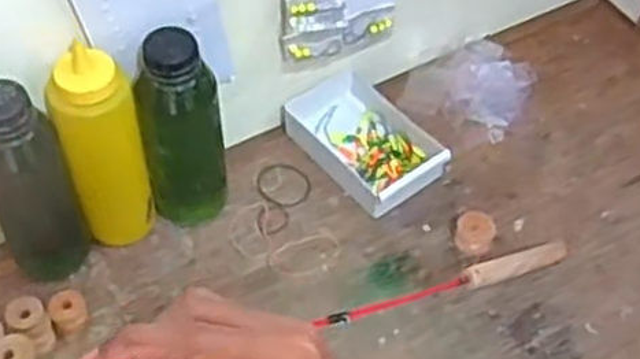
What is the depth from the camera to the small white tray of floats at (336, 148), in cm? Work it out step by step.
Edges: (311, 88), (420, 191)
Real size parallel to the image plane ≈ 13.9 cm
Apparent size = √((420 − 311)² + (191 − 88)²) = 150 px
Focal length ≈ 930 px
Depth = focal length × real size / apparent size = 930 × 13.9 / 150 = 86.2 cm
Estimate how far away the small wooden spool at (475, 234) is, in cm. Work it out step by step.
Edges: (475, 210), (475, 257)
Real size parallel to the image plane ≈ 4.1 cm
Apparent size = 257 − 210 = 47 px
Depth = focal length × real size / apparent size = 930 × 4.1 / 47 = 81.1 cm
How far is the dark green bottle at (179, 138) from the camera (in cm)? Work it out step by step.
Edges: (168, 26), (192, 226)
Real size parallel to the image plane ≈ 15.9 cm
Apparent size = √((192 − 168)² + (226 − 26)²) = 201 px
Depth = focal length × real size / apparent size = 930 × 15.9 / 201 = 73.6 cm
